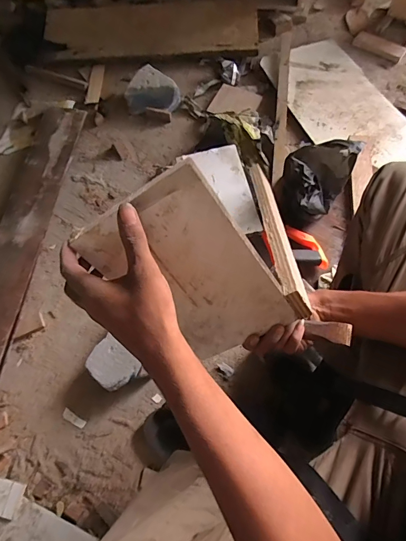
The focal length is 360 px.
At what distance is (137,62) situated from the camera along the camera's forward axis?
3.695ft

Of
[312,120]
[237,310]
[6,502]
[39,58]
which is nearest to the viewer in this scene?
[237,310]

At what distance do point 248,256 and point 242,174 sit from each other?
518 millimetres

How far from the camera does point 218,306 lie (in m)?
0.43

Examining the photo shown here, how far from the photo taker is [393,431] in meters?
0.39

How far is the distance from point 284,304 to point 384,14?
1.21 metres

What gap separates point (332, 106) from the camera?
100.9 cm

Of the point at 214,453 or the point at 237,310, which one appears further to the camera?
the point at 237,310

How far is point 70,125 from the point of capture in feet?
3.34

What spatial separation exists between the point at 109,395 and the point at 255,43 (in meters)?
1.06

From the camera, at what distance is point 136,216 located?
317 mm

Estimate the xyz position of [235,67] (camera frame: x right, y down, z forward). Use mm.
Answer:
(96, -585, 1071)

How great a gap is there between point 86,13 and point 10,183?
24.67 inches

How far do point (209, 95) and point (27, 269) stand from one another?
2.308ft

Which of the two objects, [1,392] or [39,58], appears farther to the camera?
[39,58]

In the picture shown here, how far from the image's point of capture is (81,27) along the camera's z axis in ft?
3.84

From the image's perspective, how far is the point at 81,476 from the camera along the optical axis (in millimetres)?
687

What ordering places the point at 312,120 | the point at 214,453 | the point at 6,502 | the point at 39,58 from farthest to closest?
the point at 39,58 → the point at 312,120 → the point at 6,502 → the point at 214,453

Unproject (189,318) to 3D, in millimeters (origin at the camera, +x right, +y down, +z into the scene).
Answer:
(-17, 61, 451)

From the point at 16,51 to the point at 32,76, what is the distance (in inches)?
4.99

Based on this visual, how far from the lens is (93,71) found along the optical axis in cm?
110.8

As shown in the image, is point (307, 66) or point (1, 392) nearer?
point (1, 392)

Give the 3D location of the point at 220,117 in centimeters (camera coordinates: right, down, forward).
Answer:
(4.5, -39.5, 95.5)
